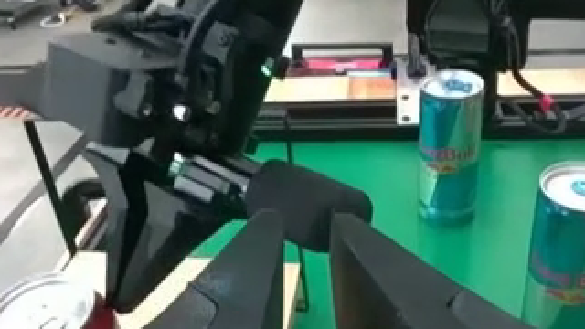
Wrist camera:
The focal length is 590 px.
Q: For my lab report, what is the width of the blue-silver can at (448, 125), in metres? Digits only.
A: 0.050
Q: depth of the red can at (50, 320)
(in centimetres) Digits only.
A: 29.1
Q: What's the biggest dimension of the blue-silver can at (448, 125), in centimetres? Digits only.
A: 14.0
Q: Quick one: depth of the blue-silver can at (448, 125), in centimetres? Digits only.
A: 49.4
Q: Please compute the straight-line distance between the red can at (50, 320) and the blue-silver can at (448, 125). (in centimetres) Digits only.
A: 34.8
